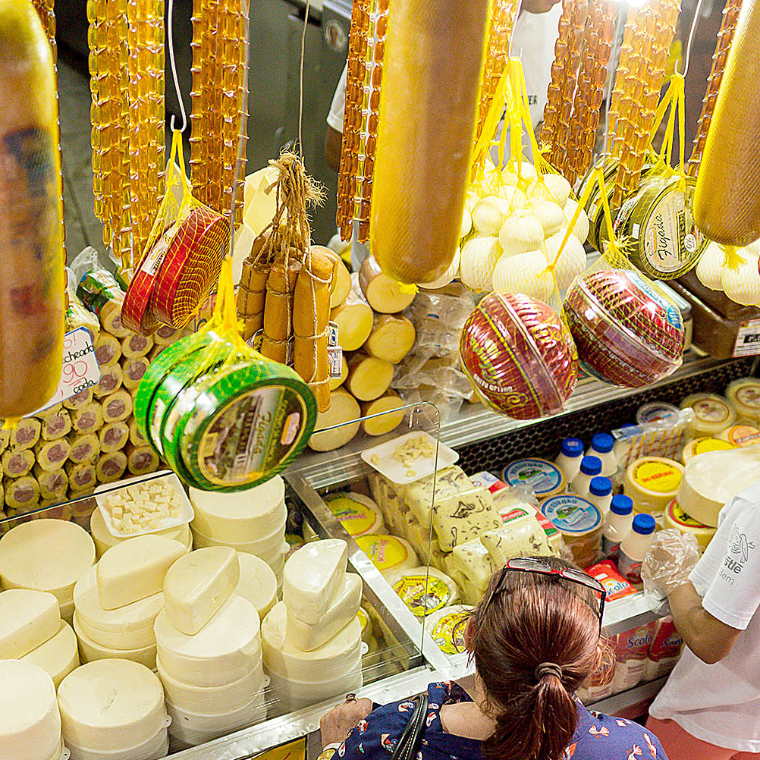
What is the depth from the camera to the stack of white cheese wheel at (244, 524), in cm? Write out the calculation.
Edge pixels: (190, 524), (285, 524)
Physical size across the line of sight ≈ 19.2 cm
Size in pixels = 285 - 190 = 95 px
Focal length ≈ 1200 px
Distance from the camera = focal length * physical size / size in pixels = 1200 * 19.2 / 95 = 242.5 cm
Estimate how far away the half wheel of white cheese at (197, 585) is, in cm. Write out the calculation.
Edge pixels: (235, 550), (170, 622)
Physical size across the line of sight ≈ 18.3 cm
Size in pixels = sqrt((235 - 170)^2 + (622 - 550)^2) = 97 px
Distance from the camera = focal length * physical size / size in pixels = 1200 * 18.3 / 97 = 226.4 cm
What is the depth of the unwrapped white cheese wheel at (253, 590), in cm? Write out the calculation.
Edge pixels: (262, 559), (262, 619)
Physical size across the line of sight ≈ 11.9 cm
Size in pixels = 619 - 559 = 60 px
Distance from the camera = focal length * physical size / size in pixels = 1200 * 11.9 / 60 = 238.0 cm
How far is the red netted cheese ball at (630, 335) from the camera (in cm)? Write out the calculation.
Edge pixels: (562, 316), (681, 316)
Physical size across the line of sight ≈ 17.7 cm
Size in pixels = 681 - 562 = 119 px
Distance from the camera = focal length * physical size / size in pixels = 1200 * 17.7 / 119 = 178.5 cm
